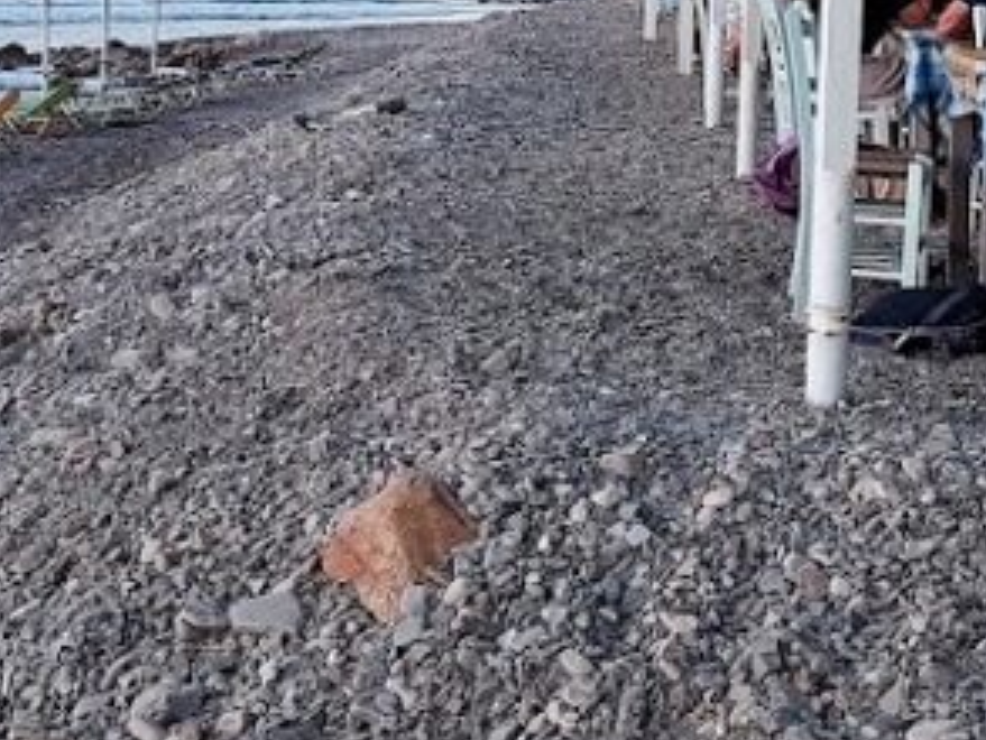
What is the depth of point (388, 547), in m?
4.152
